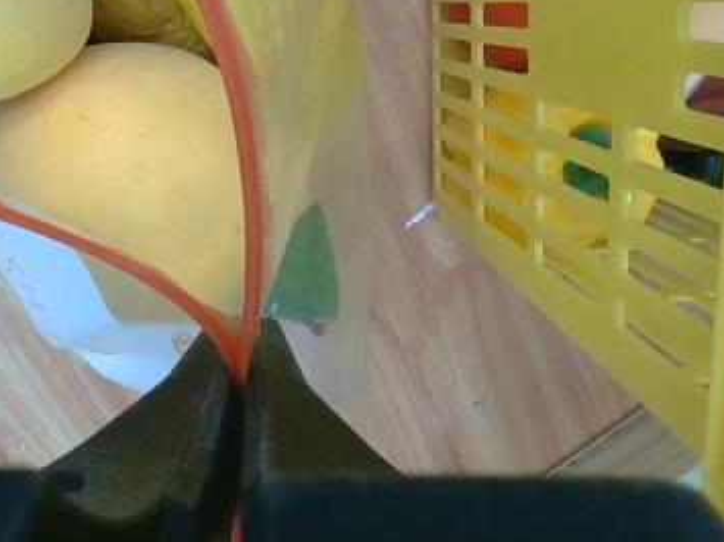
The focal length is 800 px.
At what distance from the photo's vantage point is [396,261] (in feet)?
1.256

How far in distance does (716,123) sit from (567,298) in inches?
3.51

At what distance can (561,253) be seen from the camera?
0.250 metres

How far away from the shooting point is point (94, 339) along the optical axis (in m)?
0.170

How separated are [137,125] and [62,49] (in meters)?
0.022

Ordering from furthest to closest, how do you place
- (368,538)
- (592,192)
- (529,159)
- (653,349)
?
(529,159) → (592,192) → (653,349) → (368,538)

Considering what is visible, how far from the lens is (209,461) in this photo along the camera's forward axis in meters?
0.083

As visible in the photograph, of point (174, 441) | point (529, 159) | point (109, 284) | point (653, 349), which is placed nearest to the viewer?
point (174, 441)

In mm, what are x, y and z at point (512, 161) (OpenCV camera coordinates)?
(51, -38, 277)

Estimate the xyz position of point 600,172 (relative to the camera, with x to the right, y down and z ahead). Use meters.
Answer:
(0.064, -0.027, 0.222)

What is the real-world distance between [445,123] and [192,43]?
17.6 centimetres

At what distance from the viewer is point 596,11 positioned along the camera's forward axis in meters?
0.213

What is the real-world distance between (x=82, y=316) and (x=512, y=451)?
12.36 inches

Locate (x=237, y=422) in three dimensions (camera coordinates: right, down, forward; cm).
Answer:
(-1.6, 2.0, 10.2)

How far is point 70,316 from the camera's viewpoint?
168 mm

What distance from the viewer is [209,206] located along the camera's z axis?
16.3cm

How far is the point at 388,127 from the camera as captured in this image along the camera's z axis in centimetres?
36.3

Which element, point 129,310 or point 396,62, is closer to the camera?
point 129,310

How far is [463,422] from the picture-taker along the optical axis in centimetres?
41.9

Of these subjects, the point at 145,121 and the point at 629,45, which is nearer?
the point at 145,121

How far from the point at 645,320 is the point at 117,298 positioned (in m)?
0.132

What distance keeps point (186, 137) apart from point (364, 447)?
0.317 feet
